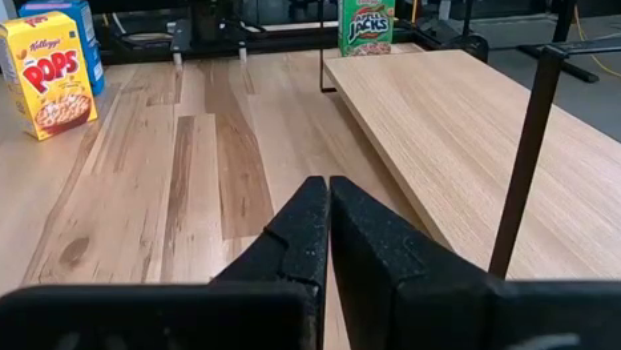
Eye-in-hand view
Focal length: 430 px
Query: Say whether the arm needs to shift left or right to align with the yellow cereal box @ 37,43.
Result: left
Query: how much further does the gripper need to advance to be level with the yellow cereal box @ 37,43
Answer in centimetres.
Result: around 35.2 centimetres
